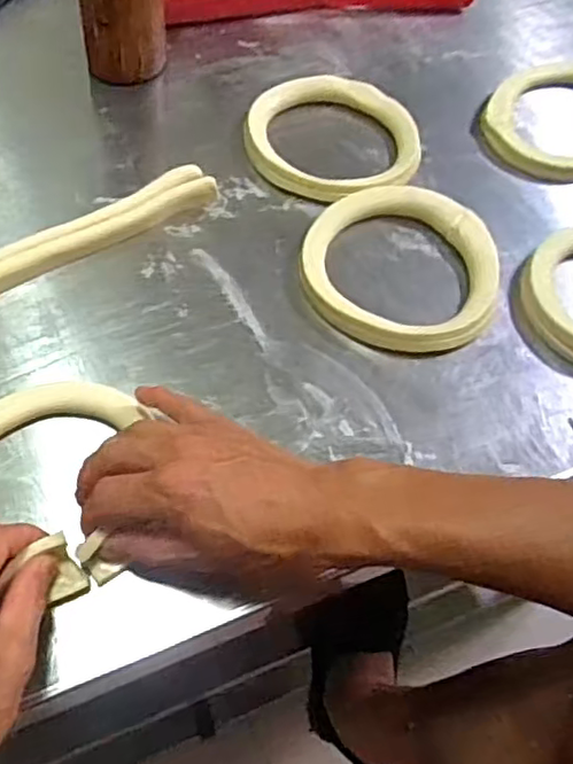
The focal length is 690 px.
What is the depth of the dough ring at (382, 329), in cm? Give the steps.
Edges: (299, 269), (500, 269)
Physical size ~ 15.4 cm
Size in the image = 500 - 299 = 201 px
Distance = focal length * physical size / size in the image = 690 * 15.4 / 201 = 52.9 cm
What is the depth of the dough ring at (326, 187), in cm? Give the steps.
Edges: (243, 138), (420, 139)
Physical size ~ 16.1 cm
Size in the image = sqrt((420 - 243)**2 + (139 - 138)**2) = 177 px
Distance = focal length * physical size / size in the image = 690 * 16.1 / 177 = 62.8 cm
